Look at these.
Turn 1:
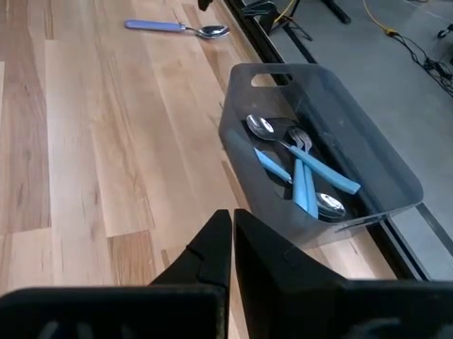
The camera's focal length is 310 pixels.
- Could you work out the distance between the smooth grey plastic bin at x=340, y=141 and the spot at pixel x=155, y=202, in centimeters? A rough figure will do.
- about 24 cm
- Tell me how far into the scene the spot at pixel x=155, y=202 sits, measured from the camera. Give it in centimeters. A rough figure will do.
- about 30 cm
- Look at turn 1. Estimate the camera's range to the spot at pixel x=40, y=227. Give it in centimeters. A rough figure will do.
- about 25 cm
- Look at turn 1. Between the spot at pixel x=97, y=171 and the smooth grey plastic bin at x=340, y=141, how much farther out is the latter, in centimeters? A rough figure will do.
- about 9 cm
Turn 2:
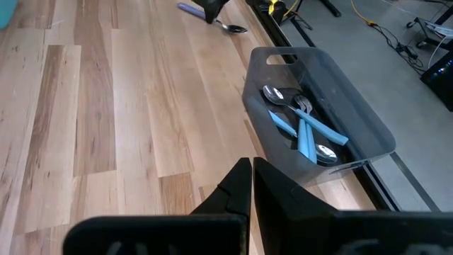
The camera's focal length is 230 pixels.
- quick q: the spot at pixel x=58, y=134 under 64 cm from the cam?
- yep
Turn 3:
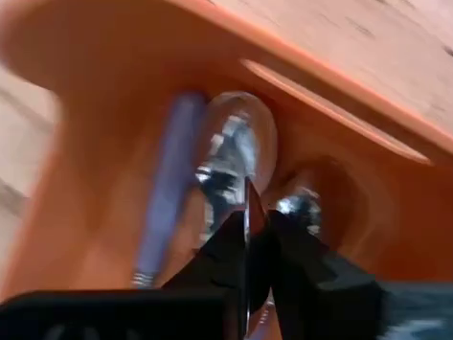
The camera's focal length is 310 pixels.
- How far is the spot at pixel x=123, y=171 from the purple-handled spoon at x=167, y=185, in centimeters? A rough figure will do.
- about 3 cm
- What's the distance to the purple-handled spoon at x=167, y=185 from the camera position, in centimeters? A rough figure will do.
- about 14 cm
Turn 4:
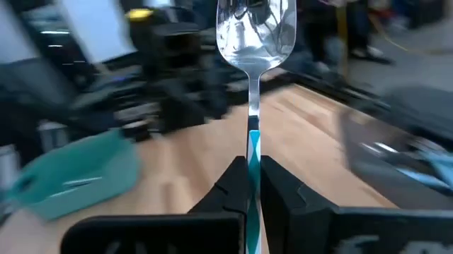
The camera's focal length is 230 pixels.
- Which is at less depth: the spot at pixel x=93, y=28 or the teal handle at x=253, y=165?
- the teal handle at x=253, y=165
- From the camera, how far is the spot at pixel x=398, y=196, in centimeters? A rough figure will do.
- about 26 cm
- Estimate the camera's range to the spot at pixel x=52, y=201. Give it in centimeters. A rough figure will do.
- about 39 cm
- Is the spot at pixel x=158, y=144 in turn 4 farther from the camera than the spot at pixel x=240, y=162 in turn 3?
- yep
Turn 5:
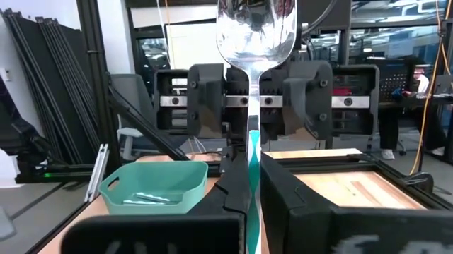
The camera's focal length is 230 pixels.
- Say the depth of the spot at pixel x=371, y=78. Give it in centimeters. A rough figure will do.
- about 18 cm
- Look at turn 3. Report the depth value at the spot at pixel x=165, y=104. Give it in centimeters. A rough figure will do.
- about 14 cm
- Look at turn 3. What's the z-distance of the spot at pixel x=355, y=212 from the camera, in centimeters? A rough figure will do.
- about 14 cm
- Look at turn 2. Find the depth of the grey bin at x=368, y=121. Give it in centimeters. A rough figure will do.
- about 31 cm
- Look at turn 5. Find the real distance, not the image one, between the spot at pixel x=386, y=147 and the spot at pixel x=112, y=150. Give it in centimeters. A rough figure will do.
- about 327 cm
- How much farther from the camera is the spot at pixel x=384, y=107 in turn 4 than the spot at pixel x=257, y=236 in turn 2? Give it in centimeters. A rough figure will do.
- 8 cm
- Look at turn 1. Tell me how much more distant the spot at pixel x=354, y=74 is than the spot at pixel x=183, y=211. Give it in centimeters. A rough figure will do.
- about 206 cm
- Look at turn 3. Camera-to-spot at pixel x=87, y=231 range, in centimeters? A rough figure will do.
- about 16 cm
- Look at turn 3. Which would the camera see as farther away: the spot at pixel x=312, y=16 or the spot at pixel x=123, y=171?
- the spot at pixel x=123, y=171
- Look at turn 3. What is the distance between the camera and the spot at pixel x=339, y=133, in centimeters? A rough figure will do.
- about 13 cm
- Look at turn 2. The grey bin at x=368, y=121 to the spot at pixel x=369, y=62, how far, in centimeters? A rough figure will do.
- about 244 cm
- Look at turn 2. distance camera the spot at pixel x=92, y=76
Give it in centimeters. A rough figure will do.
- about 34 cm
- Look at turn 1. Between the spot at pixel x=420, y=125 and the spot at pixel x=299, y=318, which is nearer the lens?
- the spot at pixel x=299, y=318
